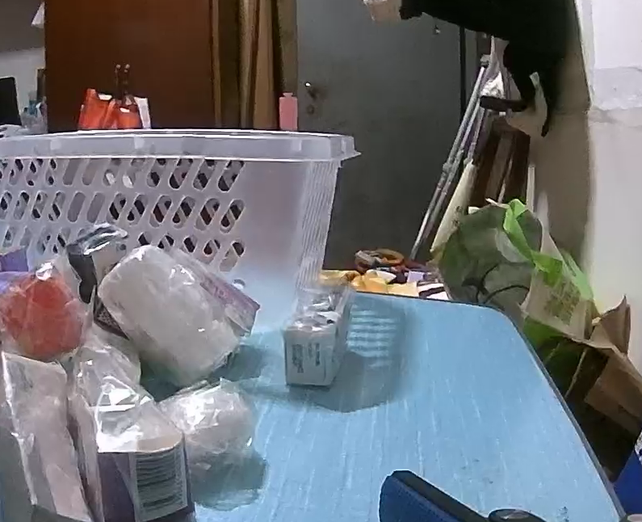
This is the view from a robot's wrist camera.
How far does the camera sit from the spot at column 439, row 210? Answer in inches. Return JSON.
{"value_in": 77.9}
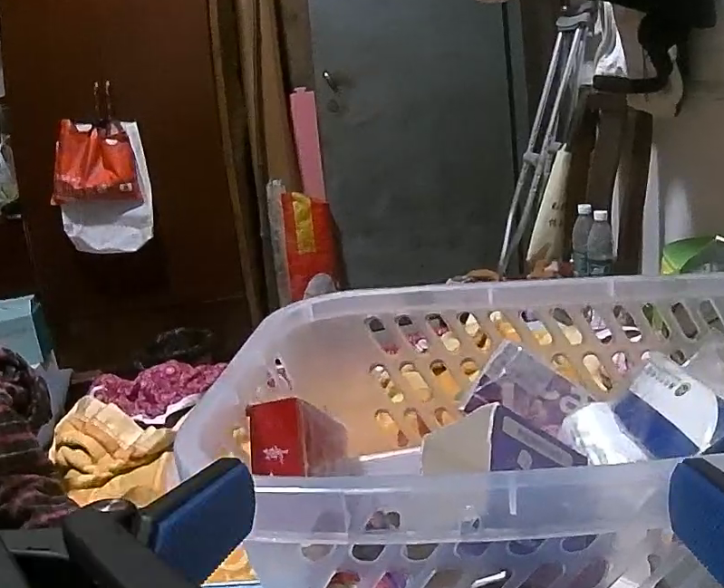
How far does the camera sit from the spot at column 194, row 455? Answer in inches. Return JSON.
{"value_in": 8.4}
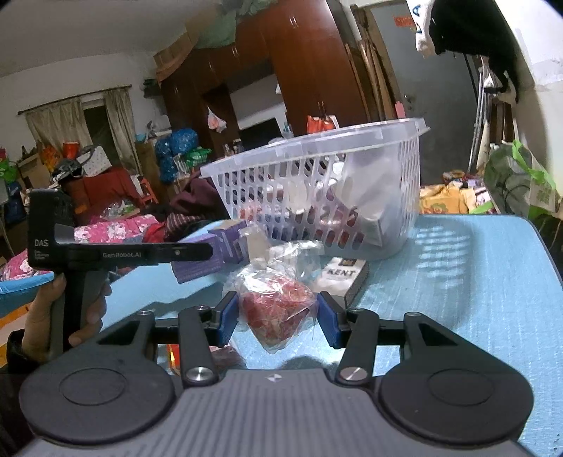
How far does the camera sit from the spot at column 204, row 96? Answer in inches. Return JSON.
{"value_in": 116.5}
